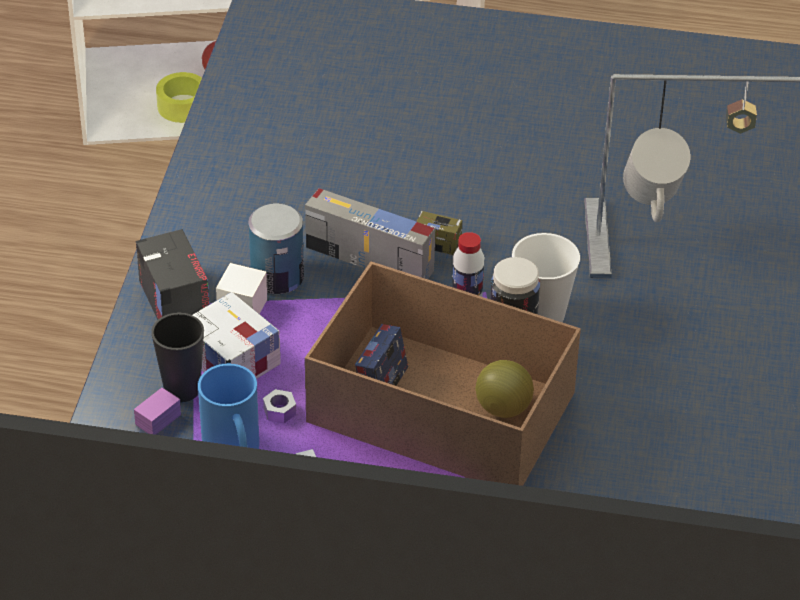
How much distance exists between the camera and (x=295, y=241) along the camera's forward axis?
3085 mm

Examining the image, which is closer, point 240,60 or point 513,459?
point 513,459

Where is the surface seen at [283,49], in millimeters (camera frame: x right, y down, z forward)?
(-182, -392, 3542)

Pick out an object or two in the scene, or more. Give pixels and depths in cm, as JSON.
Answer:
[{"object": "nut", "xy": [279, 400], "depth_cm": 298.3}, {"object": "box", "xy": [238, 336], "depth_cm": 299.1}]

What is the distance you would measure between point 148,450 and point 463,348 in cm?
76.6

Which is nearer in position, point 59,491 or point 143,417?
point 59,491

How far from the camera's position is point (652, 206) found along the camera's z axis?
10.308 ft

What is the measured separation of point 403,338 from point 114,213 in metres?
1.475

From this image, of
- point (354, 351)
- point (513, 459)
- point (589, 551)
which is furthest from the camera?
point (354, 351)

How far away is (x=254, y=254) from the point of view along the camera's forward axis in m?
3.104

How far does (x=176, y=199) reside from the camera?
3283 millimetres

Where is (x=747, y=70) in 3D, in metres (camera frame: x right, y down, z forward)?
(0.541, -0.357, 3.519)

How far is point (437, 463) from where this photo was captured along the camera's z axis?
2.908m

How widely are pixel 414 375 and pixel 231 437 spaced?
289 millimetres

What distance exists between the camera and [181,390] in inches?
117.01

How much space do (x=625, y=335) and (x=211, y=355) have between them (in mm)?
568

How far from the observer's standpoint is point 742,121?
309.6 centimetres

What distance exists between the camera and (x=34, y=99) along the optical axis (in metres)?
4.675
